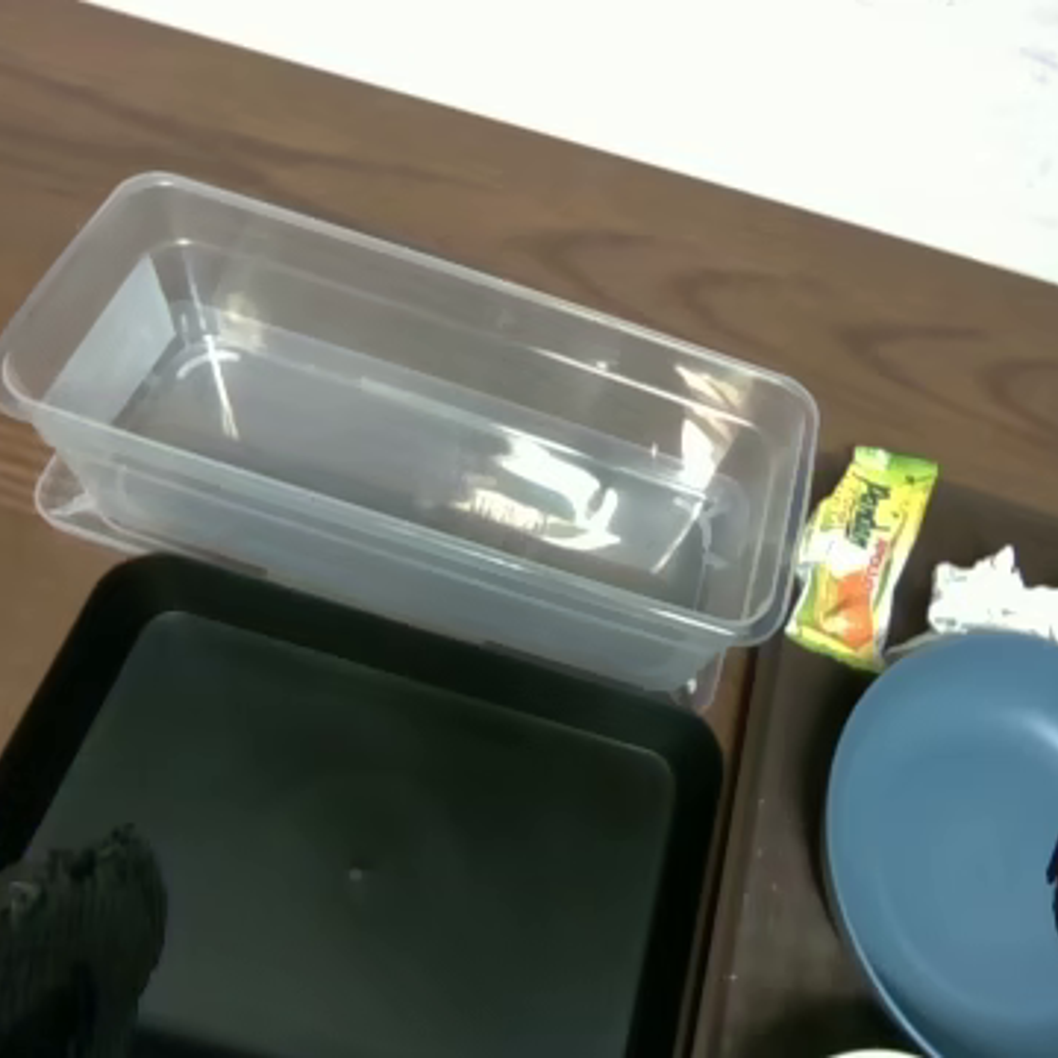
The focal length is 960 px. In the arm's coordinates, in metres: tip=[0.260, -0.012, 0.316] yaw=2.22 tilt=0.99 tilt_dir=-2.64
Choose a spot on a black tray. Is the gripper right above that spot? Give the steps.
Black tray: pixel (424, 809)
Spot straight below the gripper: (417, 1017)
Offset right in the image ≈ -0.005 m
Offset up in the image ≈ 0.078 m
Image right, in the arm's axes = (cos(yaw), sin(yaw)) = (cos(2.22), sin(2.22)) = (-0.605, 0.797)
Image up, in the arm's axes = (-sin(yaw), cos(yaw)) = (-0.797, -0.605)
Move = offset right × image right + offset up × image up = -0.005 × (-0.605, 0.797) + 0.078 × (-0.797, -0.605) = (-0.059, -0.051) m
New position = tip + move = (0.260, -0.012) + (-0.059, -0.051) = (0.201, -0.063) m
Length of the move = √((-0.059)² + (-0.051)²) = 0.078 m
Lined up (within 0.02 m)? 0.078 ≥ 0.02, so no
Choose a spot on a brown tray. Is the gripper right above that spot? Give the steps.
Brown tray: pixel (789, 1009)
Spot straight below the gripper: (417, 1017)
Offset right in the image ≈ 0.152 m
Offset up in the image ≈ 0.005 m
Image right, in the arm's axes = (cos(yaw), sin(yaw)) = (cos(2.22), sin(2.22)) = (-0.605, 0.797)
Image up, in the arm's axes = (-sin(yaw), cos(yaw)) = (-0.797, -0.605)
Move = offset right × image right + offset up × image up = 0.152 × (-0.605, 0.797) + 0.005 × (-0.797, -0.605) = (-0.096, 0.118) m
New position = tip + move = (0.260, -0.012) + (-0.096, 0.118) = (0.164, 0.106) m
Length of the move = √((-0.096)² + 0.118²) = 0.152 m
Lined up (within 0.02 m)? 0.152 ≥ 0.02, so no
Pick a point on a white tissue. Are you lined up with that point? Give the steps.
White tissue: pixel (980, 601)
Spot straight below the gripper: (417, 1017)
Offset right in the image ≈ 0.261 m
Offset up in the image ≈ 0.193 m
Image right, in the arm's axes = (cos(yaw), sin(yaw)) = (cos(2.22), sin(2.22)) = (-0.605, 0.797)
Image up, in the arm's axes = (-sin(yaw), cos(yaw)) = (-0.797, -0.605)
Move = offset right × image right + offset up × image up = 0.261 × (-0.605, 0.797) + 0.193 × (-0.797, -0.605) = (-0.312, 0.091) m
New position = tip + move = (0.260, -0.012) + (-0.312, 0.091) = (-0.052, 0.079) m
Length of the move = √((-0.312)² + 0.091²) = 0.325 m
Lined up (within 0.02 m)? 0.325 ≥ 0.02, so no
